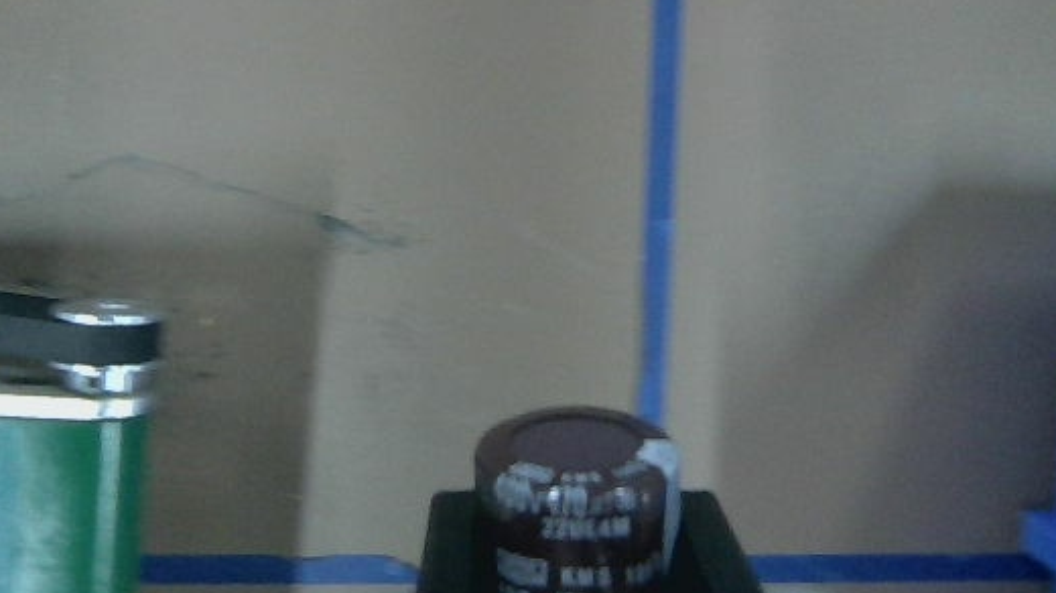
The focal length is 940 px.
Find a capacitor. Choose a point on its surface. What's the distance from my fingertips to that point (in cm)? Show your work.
Where the fingertips would meet: pixel (573, 547), depth ≈ 16.0 cm
Capacitor: pixel (575, 484), depth ≈ 12.4 cm
Ahead = object depth - fingertip depth = 12.4 - 16.0 = -3.6 cm
Right of the fingertips ≈ -0.2 cm
Down from the fingertips ≈ -2.2 cm
Total distance = sqrt(ahead^2 + right^2 + down^2) = sqrt((-3.6)^2 + (-0.2)^2 + (-2.2)^2) = 4.2 cm
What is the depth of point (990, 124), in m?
0.310
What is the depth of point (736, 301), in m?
0.309
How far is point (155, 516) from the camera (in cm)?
29.9
